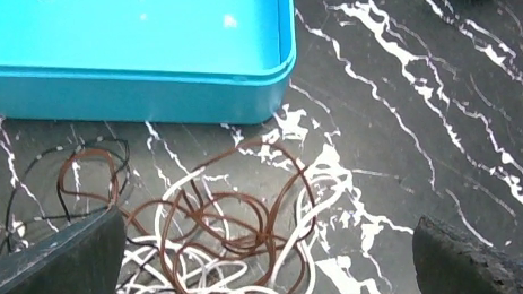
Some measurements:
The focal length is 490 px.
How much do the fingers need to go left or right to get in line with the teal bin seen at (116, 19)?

left by 99 millimetres

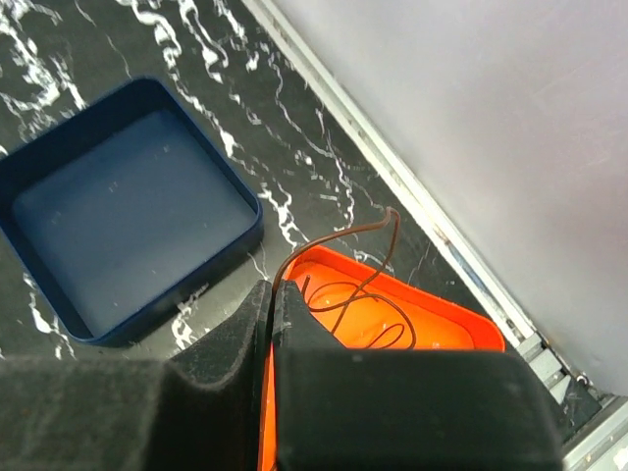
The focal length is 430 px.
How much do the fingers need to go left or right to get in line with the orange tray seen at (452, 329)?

right by 154 millimetres

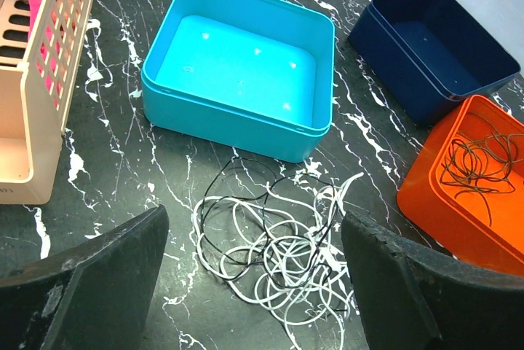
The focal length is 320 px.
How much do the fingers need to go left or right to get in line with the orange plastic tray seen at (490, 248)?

right by 231 millimetres

